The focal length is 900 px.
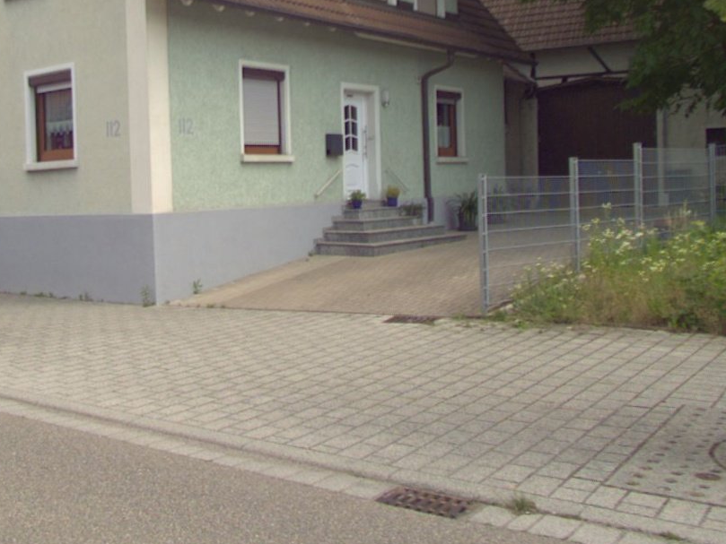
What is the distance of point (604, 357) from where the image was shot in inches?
325

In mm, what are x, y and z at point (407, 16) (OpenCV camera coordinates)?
(823, -4717, 17249)

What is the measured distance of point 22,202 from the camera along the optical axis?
1363cm

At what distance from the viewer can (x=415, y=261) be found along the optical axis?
14.0 metres

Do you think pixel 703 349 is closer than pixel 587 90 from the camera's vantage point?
Yes

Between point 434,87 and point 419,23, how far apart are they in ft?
5.39

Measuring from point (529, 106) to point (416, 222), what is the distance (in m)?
15.0

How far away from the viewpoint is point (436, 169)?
18743 mm

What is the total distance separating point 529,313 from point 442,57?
9.75 m

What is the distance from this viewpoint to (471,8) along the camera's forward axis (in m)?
20.7

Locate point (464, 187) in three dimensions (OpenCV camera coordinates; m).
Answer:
(2.07, -1.75, 19.79)

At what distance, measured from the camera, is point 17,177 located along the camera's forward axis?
13681mm

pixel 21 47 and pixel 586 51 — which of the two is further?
pixel 586 51

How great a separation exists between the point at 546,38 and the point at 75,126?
20.4 metres

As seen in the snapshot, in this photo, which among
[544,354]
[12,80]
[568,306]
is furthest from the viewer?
[12,80]

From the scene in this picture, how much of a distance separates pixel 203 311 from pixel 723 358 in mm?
5778

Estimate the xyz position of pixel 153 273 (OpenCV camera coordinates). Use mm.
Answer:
(-2859, 39, 12060)

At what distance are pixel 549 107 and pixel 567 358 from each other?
23.3 m

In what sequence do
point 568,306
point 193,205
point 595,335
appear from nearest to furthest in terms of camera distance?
point 595,335 → point 568,306 → point 193,205

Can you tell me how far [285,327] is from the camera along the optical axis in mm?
9999

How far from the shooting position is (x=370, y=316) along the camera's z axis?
35.0ft

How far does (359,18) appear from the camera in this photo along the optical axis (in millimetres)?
15360

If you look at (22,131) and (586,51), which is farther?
(586,51)
